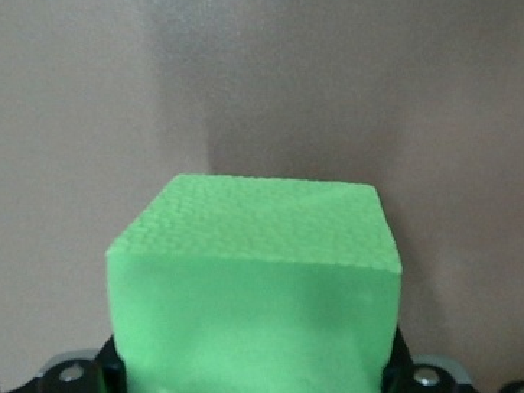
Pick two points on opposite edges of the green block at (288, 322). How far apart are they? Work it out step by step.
Physical size ≈ 5.9 cm
Opposite edges: (113, 322), (396, 322)
Apparent size = 396 - 113 = 283 px
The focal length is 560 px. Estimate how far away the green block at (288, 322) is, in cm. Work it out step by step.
Depth = focal length * physical size / apparent size = 560 * 5.9 / 283 = 11.7 cm
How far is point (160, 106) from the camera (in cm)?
20.1
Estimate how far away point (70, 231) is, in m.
0.21
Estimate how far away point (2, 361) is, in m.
0.21
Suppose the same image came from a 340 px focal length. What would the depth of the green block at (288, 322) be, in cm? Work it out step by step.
Depth = focal length * physical size / apparent size = 340 * 5.9 / 283 = 7.1 cm
